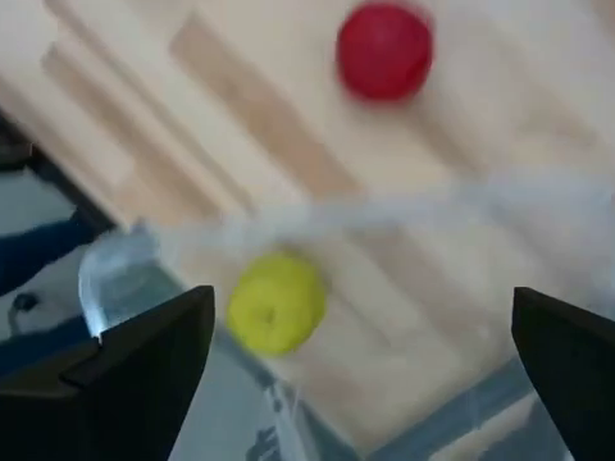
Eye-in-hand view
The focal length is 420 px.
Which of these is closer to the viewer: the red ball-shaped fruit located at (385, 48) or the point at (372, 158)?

Looks like the red ball-shaped fruit located at (385, 48).

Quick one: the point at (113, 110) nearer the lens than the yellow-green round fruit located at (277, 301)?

no

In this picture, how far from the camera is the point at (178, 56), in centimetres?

It's about 32.3cm away.

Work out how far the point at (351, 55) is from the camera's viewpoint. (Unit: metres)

Its depth is about 0.248m.

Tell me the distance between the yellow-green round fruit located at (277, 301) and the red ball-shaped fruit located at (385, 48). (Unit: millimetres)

Close to 173mm.

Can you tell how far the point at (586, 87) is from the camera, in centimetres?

Looks like 26.8cm.

